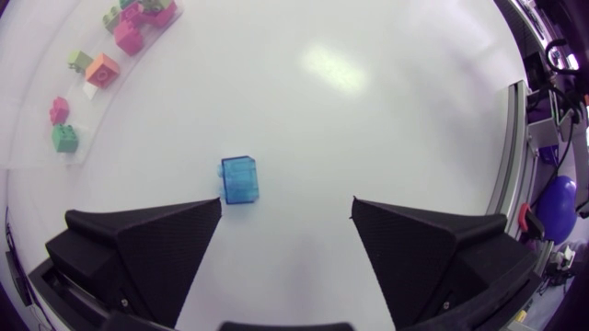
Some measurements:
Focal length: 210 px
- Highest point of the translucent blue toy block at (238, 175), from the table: 3.1 centimetres
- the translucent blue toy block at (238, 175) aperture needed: 2.2 centimetres
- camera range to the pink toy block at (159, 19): 15.8 centimetres
